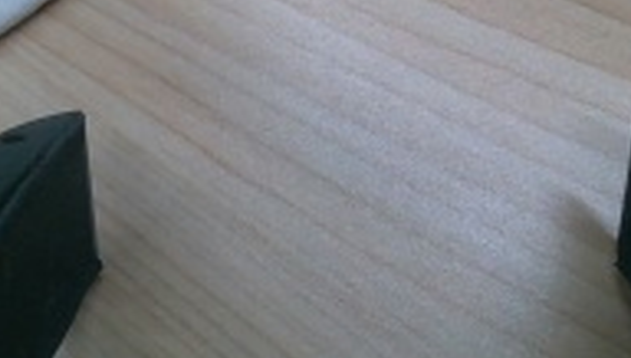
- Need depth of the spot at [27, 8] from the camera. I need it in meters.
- 0.133 m
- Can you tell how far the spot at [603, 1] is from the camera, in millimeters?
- 138 mm
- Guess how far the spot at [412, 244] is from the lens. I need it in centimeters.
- 12.1 cm
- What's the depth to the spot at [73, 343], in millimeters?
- 113 mm
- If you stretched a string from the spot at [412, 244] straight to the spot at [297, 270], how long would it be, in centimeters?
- 1.9 cm
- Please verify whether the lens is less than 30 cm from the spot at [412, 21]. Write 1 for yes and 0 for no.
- 1
